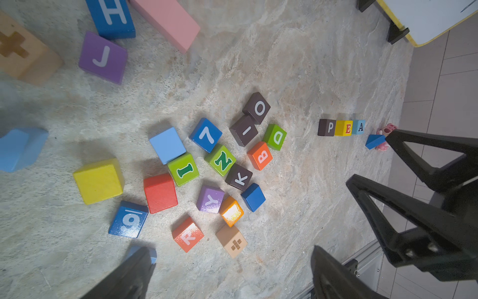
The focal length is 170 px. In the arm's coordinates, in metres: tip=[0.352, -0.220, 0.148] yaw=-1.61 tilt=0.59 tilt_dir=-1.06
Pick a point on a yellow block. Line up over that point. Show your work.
Yellow block: pixel (98, 178)
Going straight down, the gripper lands at: (182, 188)
Offset right in the picture ≈ -0.073 m
Offset up in the picture ≈ 0.025 m
Picture right, in the arm's axes = (cos(yaw), sin(yaw)) = (cos(-1.61), sin(-1.61)) = (-0.039, -0.999)
Picture up, in the arm's axes = (-sin(yaw), cos(yaw)) = (0.999, -0.039)
Move = offset right × picture right + offset up × picture up = -0.073 × (-0.039, -0.999) + 0.025 × (0.999, -0.039) = (0.028, 0.072) m
Goal = tip + move = (0.352, -0.220) + (0.028, 0.072) = (0.380, -0.148) m
Distance to move = √(0.028² + 0.072²) = 0.077 m
Already lined up (within 0.02 m)? 0.077 ≥ 0.02, so no
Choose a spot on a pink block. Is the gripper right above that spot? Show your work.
Pink block: pixel (163, 13)
Going straight down, the gripper lands at: (182, 188)
Offset right in the picture ≈ -0.010 m
Offset up in the picture ≈ 0.165 m
Picture right, in the arm's axes = (cos(yaw), sin(yaw)) = (cos(-1.61), sin(-1.61)) = (-0.039, -0.999)
Picture up, in the arm's axes = (-sin(yaw), cos(yaw)) = (0.999, -0.039)
Move = offset right × picture right + offset up × picture up = -0.010 × (-0.039, -0.999) + 0.165 × (0.999, -0.039) = (0.165, 0.004) m
Goal = tip + move = (0.352, -0.220) + (0.165, 0.004) = (0.517, -0.216) m
Distance to move = √(0.165² + 0.004²) = 0.165 m
Lined up (within 0.02 m)? 0.165 ≥ 0.02, so no
